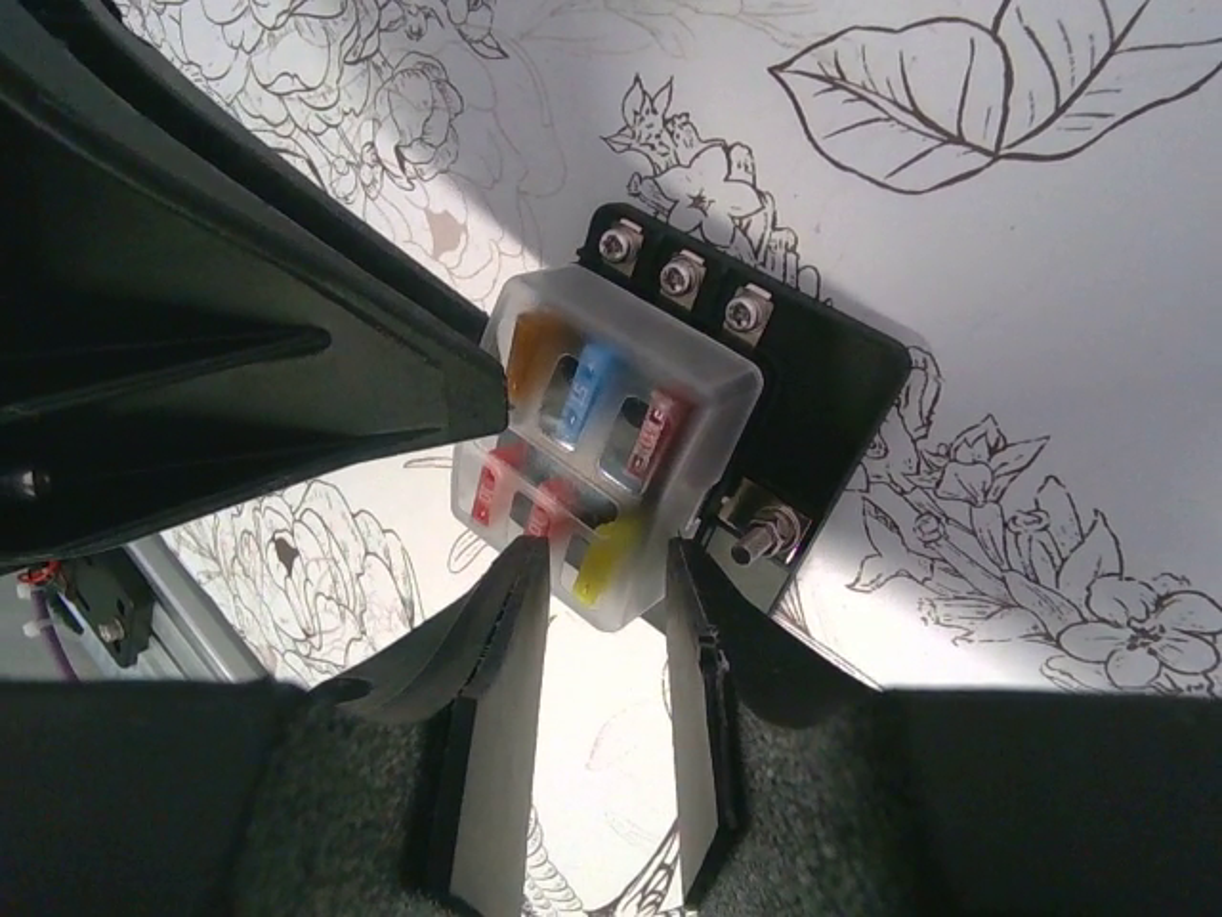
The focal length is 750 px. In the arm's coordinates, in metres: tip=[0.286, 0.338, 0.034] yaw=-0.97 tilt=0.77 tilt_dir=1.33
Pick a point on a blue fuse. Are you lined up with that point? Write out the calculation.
Blue fuse: at (600, 362)
Spot straight below the gripper: (588, 553)
Offset right in the image ≈ 0.003 m
Offset up in the image ≈ 0.038 m
Image right, in the arm's axes = (cos(yaw), sin(yaw)) = (cos(-0.97), sin(-0.97)) = (0.565, -0.825)
Image up, in the arm's axes = (-sin(yaw), cos(yaw)) = (0.825, 0.565)
Move = offset right · image right + offset up · image up = 0.003 · (0.565, -0.825) + 0.038 · (0.825, 0.565) = (0.033, 0.019) m
Target = tip + move = (0.286, 0.338) + (0.033, 0.019) = (0.319, 0.357) m
Length of the move = √(0.033² + 0.019²) = 0.038 m
Lined up (within 0.02 m)? 0.038 ≥ 0.02, so no
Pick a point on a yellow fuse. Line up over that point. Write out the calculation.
Yellow fuse: at (613, 545)
Spot straight below the gripper: (588, 553)
Offset right in the image ≈ 0.006 m
Offset up in the image ≈ 0.003 m
Image right, in the arm's axes = (cos(yaw), sin(yaw)) = (cos(-0.97), sin(-0.97)) = (0.565, -0.825)
Image up, in the arm's axes = (-sin(yaw), cos(yaw)) = (0.825, 0.565)
Move = offset right · image right + offset up · image up = 0.006 · (0.565, -0.825) + 0.003 · (0.825, 0.565) = (0.006, -0.003) m
Target = tip + move = (0.286, 0.338) + (0.006, -0.003) = (0.292, 0.335) m
Length of the move = √(0.006² + (-0.003)²) = 0.007 m
Lined up to begin with (within 0.02 m)? 0.007 < 0.02, so yes
